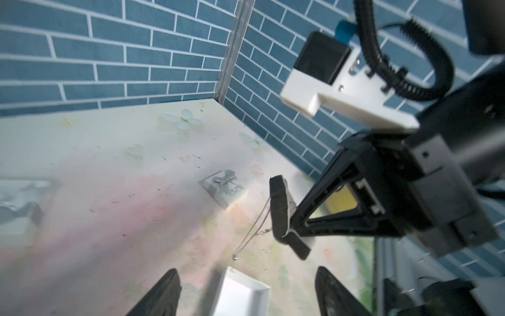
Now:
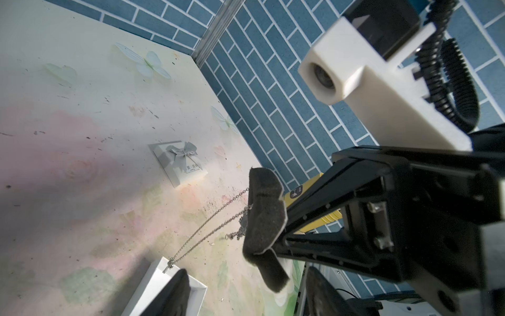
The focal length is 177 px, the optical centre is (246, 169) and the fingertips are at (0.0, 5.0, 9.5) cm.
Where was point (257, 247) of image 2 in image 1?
[284, 230]
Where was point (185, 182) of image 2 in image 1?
[232, 203]
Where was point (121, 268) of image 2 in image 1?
[200, 281]
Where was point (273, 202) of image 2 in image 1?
[280, 200]
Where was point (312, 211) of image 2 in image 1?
[317, 197]
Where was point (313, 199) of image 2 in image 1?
[316, 189]
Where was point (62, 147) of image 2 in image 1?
[145, 200]
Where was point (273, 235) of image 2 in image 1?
[286, 221]
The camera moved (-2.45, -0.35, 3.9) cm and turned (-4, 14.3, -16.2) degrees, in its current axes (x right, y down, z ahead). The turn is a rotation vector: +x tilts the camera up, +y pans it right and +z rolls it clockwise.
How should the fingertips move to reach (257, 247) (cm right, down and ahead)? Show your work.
Match in image 1: (284, 230)
Lens distortion: small
Without the rotation = (284, 230) rotated by (4, -14.3, 16.2) degrees = (223, 218)
Parallax in x = 223 - 257 = -34 px
Pixels from centre = 223 - 246 = -23 px
Depth = (focal length · move right - pixels from centre · move ahead) / parallax = (177 · (-2.45) - (-23) · 3.9) / (-34) = (-433.65 - (-89.7)) / (-34) = -343.95 / (-34) = 10.1 cm
Right of the camera ≈ 0.6 cm
Down from the camera ≈ 4.2 cm
From the fingertips = (right, down, depth) - fingertips = (0.6, 4.2, 10.1) - (0.0, 5.0, 9.5) = (0.6, -0.8, 0.6) cm
Is that point where the fingertips would close? maybe
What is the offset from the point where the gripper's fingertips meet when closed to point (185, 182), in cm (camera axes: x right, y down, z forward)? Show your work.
Match in image 1: (232, 203)
Lens distortion: small
Without the rotation = (232, 203) rotated by (4, -14.3, 16.2) degrees = (179, 180)
Parallax in x = 179 - 185 = -6 px, too small to triangulate
Depth by eye ≈ 31.2 cm
Right of the camera ≈ -10.8 cm
Down from the camera ≈ 2.1 cm
From the fingertips = (right, down, depth) - fingertips = (-10.8, 2.1, 31.2) - (0.0, 5.0, 9.5) = (-10.8, -2.9, 21.7) cm
Is that point where the fingertips would close? no
